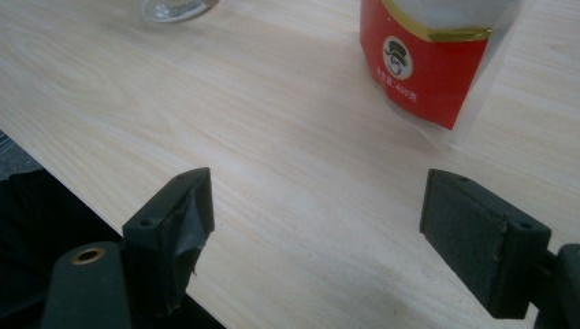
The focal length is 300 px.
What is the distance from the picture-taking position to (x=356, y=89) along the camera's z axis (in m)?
0.195

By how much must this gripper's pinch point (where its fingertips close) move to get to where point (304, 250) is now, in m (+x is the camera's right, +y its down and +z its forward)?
(-0.002, 0.033, 0.027)

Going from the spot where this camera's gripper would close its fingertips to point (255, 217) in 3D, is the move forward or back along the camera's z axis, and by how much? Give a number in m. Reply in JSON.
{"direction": "forward", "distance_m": 0.039}

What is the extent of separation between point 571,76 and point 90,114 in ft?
1.034

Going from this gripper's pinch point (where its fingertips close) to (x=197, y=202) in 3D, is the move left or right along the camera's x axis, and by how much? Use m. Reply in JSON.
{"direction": "left", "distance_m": 0.034}

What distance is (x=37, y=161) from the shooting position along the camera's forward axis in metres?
0.189

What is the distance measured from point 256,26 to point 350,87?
10.7 centimetres

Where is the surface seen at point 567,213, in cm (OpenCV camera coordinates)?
(12.7, 2.2, 13.5)

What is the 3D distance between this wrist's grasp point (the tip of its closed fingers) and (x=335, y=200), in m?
0.044

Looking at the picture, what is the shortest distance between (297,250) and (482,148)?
114 millimetres

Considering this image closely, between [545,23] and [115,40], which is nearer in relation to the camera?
[545,23]

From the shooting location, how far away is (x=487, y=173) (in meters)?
0.151

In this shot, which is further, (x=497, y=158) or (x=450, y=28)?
(x=497, y=158)

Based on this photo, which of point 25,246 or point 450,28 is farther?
point 25,246

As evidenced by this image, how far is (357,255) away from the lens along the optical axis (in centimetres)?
13.5

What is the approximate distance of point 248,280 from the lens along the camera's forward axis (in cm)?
13.4

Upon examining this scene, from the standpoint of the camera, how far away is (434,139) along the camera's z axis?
0.547 feet

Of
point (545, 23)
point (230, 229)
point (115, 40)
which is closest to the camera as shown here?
point (230, 229)

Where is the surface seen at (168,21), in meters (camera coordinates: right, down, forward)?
(-0.110, -0.130, 0.269)

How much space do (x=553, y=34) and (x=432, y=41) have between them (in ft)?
0.489

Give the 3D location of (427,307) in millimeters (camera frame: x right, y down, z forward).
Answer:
(56, 58, 120)

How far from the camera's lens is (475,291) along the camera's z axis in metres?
0.074

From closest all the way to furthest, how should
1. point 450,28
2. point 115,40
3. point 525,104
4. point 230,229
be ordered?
point 450,28, point 230,229, point 525,104, point 115,40

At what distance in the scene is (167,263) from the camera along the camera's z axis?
0.065 m

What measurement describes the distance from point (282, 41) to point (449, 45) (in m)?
0.139

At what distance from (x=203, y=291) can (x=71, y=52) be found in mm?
249

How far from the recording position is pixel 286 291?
130mm
